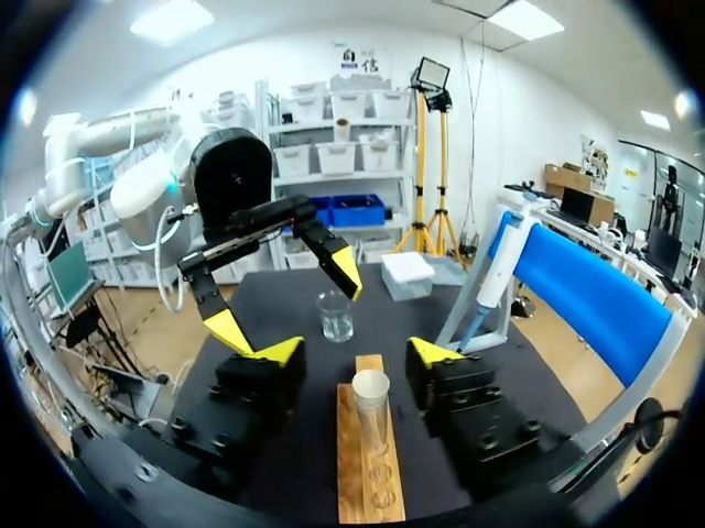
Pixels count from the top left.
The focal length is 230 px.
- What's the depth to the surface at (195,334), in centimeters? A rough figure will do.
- About 142 centimeters
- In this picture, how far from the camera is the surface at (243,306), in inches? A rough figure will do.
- About 21 inches
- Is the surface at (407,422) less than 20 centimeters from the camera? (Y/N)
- N
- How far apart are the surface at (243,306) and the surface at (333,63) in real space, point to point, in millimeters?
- About 2327 millimeters
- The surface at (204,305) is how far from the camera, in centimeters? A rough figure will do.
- About 13 centimeters
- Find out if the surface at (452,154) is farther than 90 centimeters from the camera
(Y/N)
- Y
